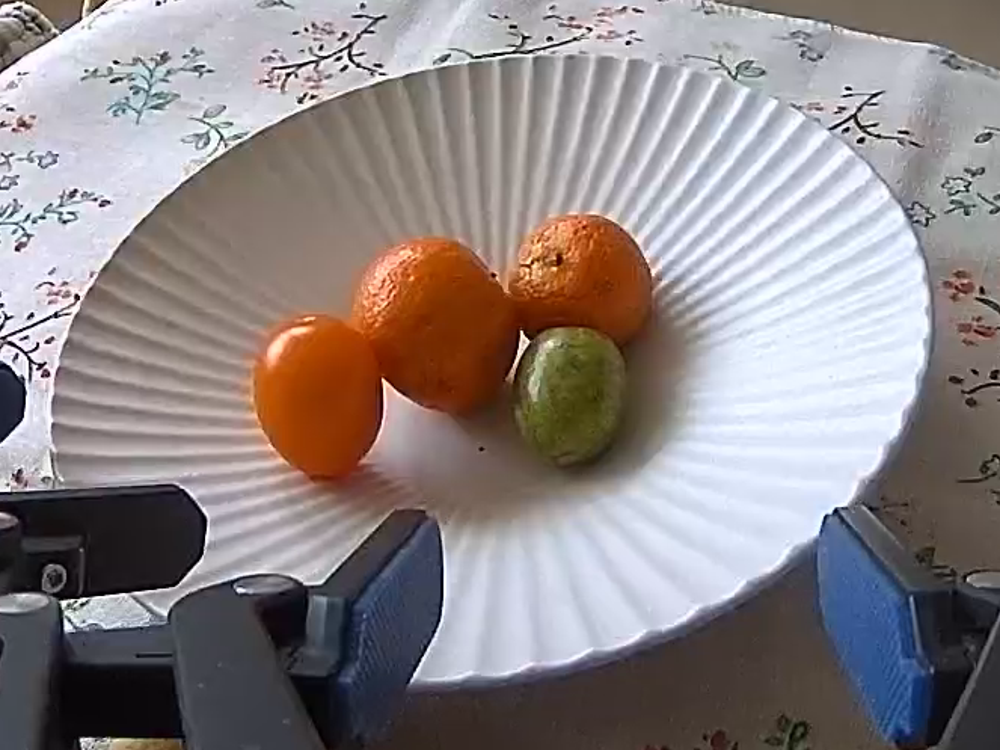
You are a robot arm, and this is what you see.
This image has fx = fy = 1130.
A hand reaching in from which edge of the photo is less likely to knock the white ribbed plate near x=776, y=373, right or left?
left
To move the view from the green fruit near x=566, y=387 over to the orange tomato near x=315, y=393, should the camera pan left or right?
left
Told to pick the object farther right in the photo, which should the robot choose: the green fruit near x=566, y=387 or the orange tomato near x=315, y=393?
the green fruit
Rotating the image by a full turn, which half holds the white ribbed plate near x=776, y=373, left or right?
right
